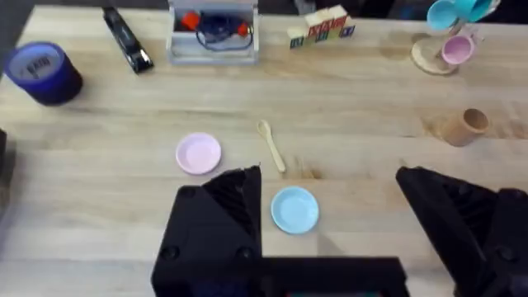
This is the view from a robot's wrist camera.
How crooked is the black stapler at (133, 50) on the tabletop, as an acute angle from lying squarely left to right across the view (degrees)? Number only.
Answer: 53
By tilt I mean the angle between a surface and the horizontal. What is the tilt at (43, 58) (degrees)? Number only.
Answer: 6
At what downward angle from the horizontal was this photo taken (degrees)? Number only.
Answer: 64
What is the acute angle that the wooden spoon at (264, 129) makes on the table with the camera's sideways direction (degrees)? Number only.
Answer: 66
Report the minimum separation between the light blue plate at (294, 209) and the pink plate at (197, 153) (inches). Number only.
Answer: 5
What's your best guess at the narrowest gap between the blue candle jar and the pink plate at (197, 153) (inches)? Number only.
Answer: 9
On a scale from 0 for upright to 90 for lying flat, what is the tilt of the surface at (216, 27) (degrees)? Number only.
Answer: 87
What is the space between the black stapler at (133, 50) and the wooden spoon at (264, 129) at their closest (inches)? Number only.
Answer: 10
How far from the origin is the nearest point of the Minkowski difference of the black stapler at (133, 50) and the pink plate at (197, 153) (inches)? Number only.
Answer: 7
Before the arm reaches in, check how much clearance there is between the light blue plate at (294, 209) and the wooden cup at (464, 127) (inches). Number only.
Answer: 11
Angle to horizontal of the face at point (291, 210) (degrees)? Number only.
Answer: 2
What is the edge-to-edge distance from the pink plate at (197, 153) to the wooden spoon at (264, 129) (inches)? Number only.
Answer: 3
